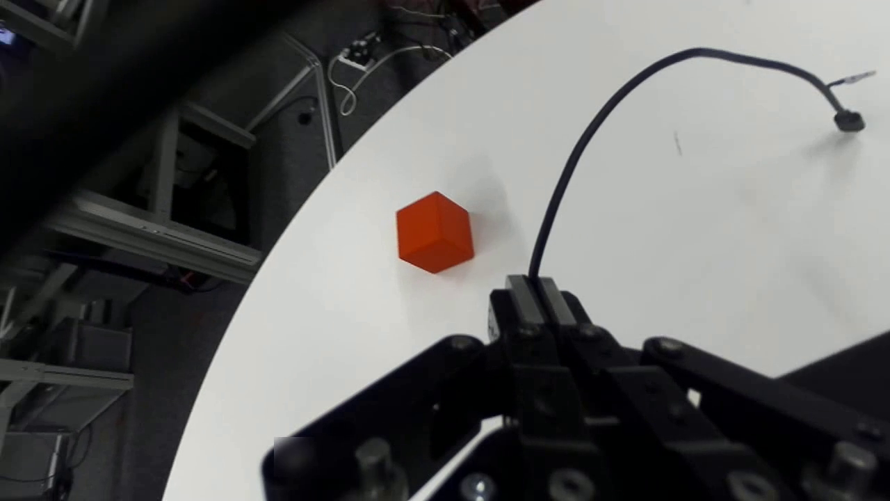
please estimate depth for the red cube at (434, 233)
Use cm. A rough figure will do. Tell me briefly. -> I'd say 45cm.
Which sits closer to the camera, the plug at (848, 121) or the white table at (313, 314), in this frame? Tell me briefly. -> The plug is closer to the camera.
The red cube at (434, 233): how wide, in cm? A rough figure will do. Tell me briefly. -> It's about 7cm across.
